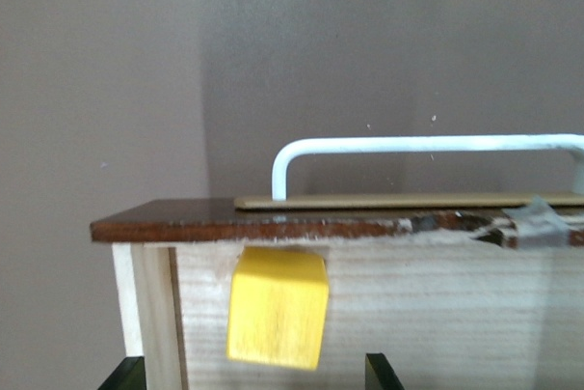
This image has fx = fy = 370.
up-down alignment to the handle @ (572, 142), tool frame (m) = 0.10 up
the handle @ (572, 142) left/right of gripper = right
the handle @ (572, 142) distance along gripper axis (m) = 0.02
